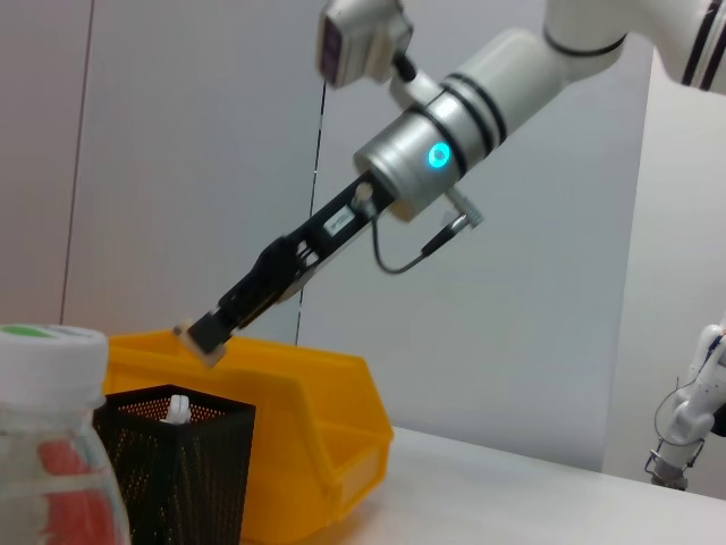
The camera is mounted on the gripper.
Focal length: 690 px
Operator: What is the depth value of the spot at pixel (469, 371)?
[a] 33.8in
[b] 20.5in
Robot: a
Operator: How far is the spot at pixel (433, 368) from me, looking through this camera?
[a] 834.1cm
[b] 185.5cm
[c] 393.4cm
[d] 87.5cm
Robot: d
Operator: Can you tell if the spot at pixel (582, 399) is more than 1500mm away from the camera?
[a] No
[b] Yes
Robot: a
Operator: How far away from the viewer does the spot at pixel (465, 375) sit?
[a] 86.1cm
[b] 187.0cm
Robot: a
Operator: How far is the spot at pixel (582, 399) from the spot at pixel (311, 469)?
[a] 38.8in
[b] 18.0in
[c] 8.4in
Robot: b
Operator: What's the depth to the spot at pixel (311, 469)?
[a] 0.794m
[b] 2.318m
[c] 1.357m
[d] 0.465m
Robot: d
